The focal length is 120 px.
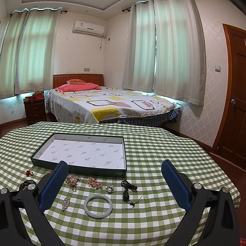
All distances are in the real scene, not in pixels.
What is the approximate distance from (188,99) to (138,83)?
3.158 feet

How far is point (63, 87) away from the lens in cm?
205.6

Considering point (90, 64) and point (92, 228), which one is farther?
point (90, 64)

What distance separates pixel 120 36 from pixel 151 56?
1.183m

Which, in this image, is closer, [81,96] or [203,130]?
[81,96]

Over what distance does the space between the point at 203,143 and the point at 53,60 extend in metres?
3.237

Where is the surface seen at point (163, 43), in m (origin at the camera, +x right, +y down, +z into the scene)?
(0.696, -1.336, 1.519)

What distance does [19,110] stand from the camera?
176.4 cm

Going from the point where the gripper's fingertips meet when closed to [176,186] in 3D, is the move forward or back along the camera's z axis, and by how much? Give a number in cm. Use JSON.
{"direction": "back", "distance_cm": 4.7}

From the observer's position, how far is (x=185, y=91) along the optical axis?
1502mm

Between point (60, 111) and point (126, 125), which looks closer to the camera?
point (126, 125)

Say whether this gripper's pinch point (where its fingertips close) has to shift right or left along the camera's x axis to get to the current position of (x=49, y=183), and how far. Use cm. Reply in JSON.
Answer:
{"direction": "left", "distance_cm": 4.7}

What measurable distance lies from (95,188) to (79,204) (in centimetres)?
6.8

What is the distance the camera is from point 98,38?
2.532m

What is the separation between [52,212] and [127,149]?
1.204 ft

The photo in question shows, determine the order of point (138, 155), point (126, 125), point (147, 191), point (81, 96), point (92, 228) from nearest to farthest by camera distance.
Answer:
point (92, 228), point (147, 191), point (138, 155), point (126, 125), point (81, 96)

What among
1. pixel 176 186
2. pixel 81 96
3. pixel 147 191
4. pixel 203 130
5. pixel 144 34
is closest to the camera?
pixel 176 186

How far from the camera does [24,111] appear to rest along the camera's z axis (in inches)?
73.42

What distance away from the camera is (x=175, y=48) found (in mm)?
1382

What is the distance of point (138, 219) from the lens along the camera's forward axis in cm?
19.2

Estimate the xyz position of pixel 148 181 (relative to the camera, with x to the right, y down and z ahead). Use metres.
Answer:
(0.081, 0.175, 0.313)

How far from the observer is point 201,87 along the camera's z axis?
1.301 m

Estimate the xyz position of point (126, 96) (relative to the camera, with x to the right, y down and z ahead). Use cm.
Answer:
(5.6, -38.8, 164.6)

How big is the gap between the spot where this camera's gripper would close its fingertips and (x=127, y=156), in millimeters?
319

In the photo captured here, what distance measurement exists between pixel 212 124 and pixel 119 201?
5.584ft

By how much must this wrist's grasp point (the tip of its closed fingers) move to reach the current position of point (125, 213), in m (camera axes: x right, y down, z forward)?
(0.018, 0.163, 0.080)

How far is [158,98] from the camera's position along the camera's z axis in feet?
5.745
